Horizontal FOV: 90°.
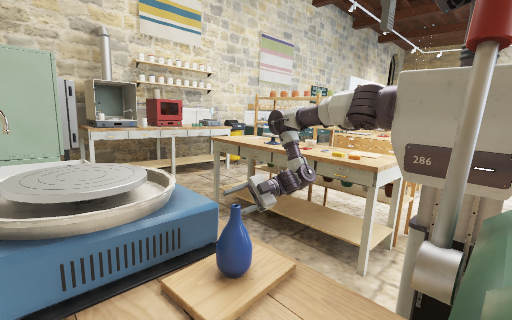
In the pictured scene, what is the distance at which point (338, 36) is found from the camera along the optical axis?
28.696 feet

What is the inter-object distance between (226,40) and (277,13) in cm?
189.9

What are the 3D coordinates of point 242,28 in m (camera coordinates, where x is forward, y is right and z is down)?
(5.864, -0.308, -3.005)

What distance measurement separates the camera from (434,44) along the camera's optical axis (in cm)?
1209.4

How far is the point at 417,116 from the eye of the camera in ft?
1.850

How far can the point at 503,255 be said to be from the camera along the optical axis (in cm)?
11.8

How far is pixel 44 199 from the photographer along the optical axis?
47.0 cm

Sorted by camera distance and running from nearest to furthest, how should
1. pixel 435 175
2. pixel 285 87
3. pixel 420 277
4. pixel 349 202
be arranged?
pixel 420 277 < pixel 435 175 < pixel 349 202 < pixel 285 87

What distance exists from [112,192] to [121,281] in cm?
17.6

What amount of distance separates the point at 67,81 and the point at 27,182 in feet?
8.059

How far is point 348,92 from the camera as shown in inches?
27.79

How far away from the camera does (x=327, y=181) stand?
3.089m

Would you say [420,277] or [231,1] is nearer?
[420,277]

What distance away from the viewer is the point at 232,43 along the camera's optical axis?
226.35 inches

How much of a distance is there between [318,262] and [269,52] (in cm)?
565.4

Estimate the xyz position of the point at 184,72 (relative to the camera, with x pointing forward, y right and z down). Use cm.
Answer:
(506.0, -141.0, -172.5)

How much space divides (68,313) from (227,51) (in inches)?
232.31

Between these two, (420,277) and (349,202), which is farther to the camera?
(349,202)

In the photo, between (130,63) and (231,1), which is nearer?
(130,63)

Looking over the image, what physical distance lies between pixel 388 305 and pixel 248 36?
589.9 cm

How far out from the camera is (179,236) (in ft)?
1.875

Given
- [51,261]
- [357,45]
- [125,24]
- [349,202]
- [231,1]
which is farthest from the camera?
[357,45]

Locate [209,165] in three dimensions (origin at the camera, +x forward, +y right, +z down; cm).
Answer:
(559.5, -101.4, 12.0)
